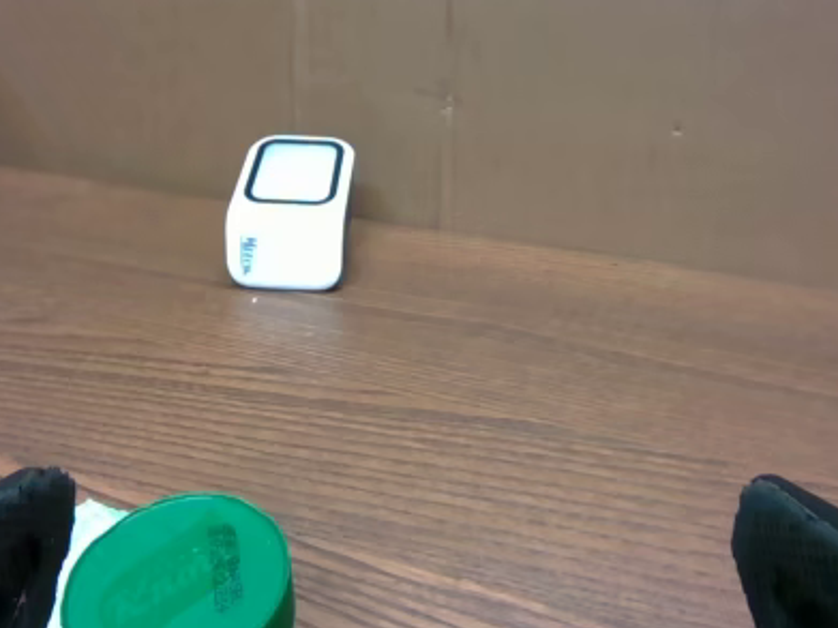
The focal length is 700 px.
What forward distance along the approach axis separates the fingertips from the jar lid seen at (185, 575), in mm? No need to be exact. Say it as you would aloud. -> seventy-six millimetres
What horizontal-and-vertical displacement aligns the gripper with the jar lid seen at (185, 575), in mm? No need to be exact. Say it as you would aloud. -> sixty-six millimetres to the left; one hundred three millimetres down
